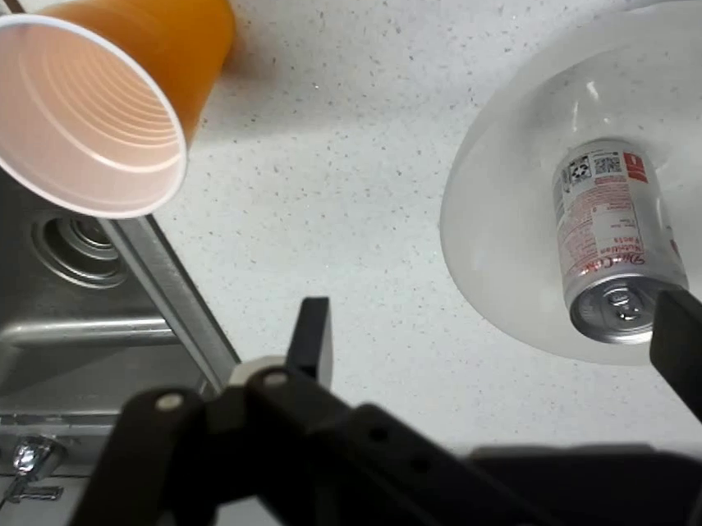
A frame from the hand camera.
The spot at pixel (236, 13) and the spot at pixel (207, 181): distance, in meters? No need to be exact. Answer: 0.12 meters.
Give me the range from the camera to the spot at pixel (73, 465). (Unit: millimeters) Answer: 742 millimeters.
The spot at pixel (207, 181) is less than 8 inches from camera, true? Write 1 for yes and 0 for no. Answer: 0
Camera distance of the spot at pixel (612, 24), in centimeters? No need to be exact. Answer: 29 centimeters.
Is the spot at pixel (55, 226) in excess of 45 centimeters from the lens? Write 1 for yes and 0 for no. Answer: 1
